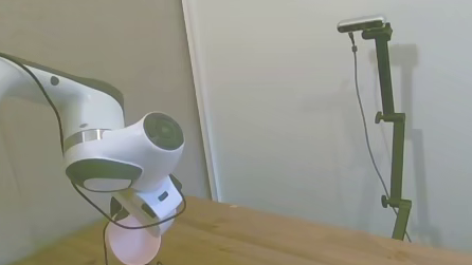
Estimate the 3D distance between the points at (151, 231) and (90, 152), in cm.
24.9
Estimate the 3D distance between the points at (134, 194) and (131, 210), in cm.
9.3
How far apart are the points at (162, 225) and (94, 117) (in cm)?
23.8
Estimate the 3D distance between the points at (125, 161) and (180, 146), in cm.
8.5
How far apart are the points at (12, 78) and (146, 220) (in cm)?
35.2
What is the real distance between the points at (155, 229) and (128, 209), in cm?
6.9
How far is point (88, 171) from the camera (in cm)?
59.6
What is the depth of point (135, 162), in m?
0.623
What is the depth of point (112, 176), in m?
0.609
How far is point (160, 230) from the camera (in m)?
0.756
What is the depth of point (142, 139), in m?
0.609
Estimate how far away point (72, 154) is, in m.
0.601
